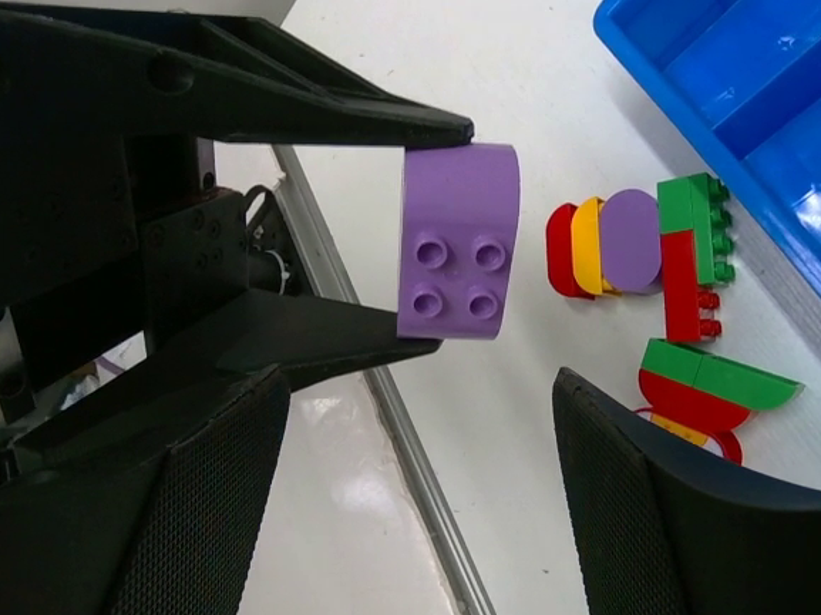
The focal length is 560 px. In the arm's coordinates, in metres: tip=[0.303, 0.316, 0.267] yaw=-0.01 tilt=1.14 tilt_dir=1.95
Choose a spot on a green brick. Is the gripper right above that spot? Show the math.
Green brick: at (672, 360)
Spot straight below the gripper: (681, 379)
Gap right in the image ≈ -0.005 m
Gap up in the image ≈ 0.011 m
Image right, in the arm's axes = (cos(yaw), sin(yaw)) = (cos(-0.01), sin(-0.01)) = (1.000, -0.010)
Image up, in the arm's axes = (-sin(yaw), cos(yaw)) = (0.010, 1.000)
Move = gap right × image right + gap up × image up = -0.005 × (1.000, -0.010) + 0.011 × (0.010, 1.000) = (-0.005, 0.011) m
Target = tip + move = (0.303, 0.316) + (-0.005, 0.011) = (0.298, 0.327) m
Distance to move = √((-0.005)² + 0.011²) = 0.012 m
Lined up (within 0.02 m)? 0.012 < 0.02, so yes
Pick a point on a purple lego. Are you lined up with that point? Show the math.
Purple lego: at (460, 218)
Spot straight below the gripper: (681, 379)
Gap right in the image ≈ 0.011 m (measured in the arm's xy plane; from this camera angle, the point appears left of the landing spot)
Gap up in the image ≈ 0.043 m
Image right, in the arm's axes = (cos(yaw), sin(yaw)) = (cos(-0.01), sin(-0.01)) = (1.000, -0.010)
Image up, in the arm's axes = (-sin(yaw), cos(yaw)) = (0.010, 1.000)
Move = gap right × image right + gap up × image up = 0.011 × (1.000, -0.010) + 0.043 × (0.010, 1.000) = (0.011, 0.043) m
Target = tip + move = (0.303, 0.316) + (0.011, 0.043) = (0.314, 0.359) m
Distance to move = √(0.011² + 0.043²) = 0.044 m
Lined up (within 0.02 m)? 0.044 ≥ 0.02, so no
